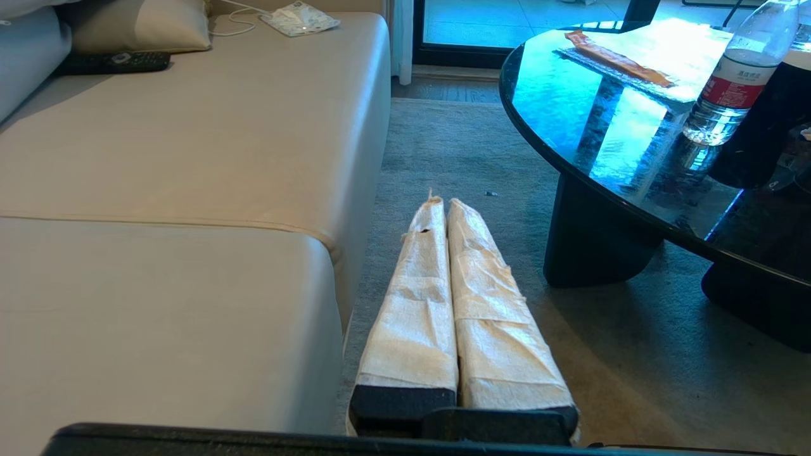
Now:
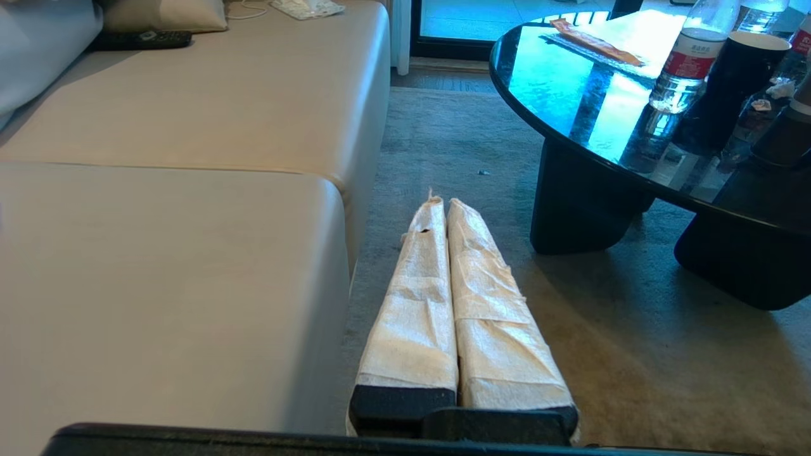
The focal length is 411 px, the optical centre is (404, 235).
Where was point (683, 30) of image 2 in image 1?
[726, 52]
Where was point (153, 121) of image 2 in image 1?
[117, 162]
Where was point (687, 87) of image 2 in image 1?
[731, 118]
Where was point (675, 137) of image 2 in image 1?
[713, 170]
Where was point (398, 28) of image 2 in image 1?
[400, 36]
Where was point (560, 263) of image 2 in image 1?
[576, 297]
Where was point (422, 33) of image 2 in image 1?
[425, 39]
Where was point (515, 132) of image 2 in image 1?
[524, 146]
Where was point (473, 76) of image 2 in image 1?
[479, 85]
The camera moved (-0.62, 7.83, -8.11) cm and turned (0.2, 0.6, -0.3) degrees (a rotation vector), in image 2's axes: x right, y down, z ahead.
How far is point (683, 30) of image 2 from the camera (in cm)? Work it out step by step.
Same point in image 1: (726, 52)
Lens distortion: small
Without the rotation = (726, 52) rotated by (-0.2, -0.6, 0.3) degrees = (720, 57)
Shift in x = 720 - 683 = 37 px
Pixels from centre = 720 - 404 = 316 px
Depth = (focal length * move right - pixels from centre * move ahead) / shift = (411 * (-0.62) - 316 * (-8.11)) / 37 = (-254.82 - (-2562.76)) / 37 = 2307.94 / 37 = 62.4 cm
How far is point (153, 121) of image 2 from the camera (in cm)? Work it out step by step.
Same point in image 1: (117, 162)
Lens distortion: small
Without the rotation = (117, 162) rotated by (-0.2, -0.6, 0.3) degrees = (111, 161)
Shift in x = 111 - 153 = -42 px
Pixels from centre = 111 - 404 = -293 px
Depth = (focal length * move right - pixels from centre * move ahead) / shift = (411 * (-0.62) - (-293) * (-8.11)) / (-42) = (-254.82 - 2376.23) / (-42) = -2631.05 / (-42) = 62.6 cm
